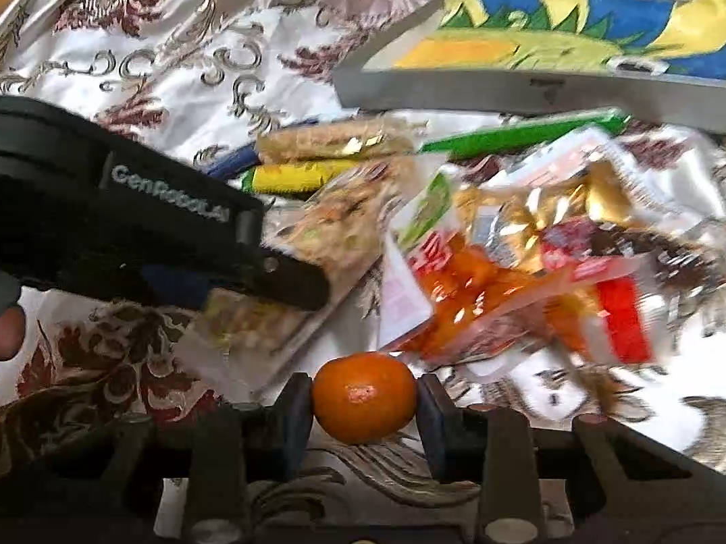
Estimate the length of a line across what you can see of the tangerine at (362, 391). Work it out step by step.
Actual span ≈ 2.3 cm
Edges: (354, 355), (375, 440)
Apparent span = √((375 - 354)² + (440 - 355)²) = 88 px
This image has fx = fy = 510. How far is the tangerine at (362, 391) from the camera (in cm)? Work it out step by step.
Depth = focal length · actual span / apparent span = 510 · 2.3 / 88 = 13.3 cm
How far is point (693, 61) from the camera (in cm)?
35.0
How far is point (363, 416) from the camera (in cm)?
12.2
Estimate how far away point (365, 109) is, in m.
0.41
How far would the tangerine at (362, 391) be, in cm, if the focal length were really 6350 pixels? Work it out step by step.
Depth = focal length · actual span / apparent span = 6350 · 2.3 / 88 = 166.0 cm
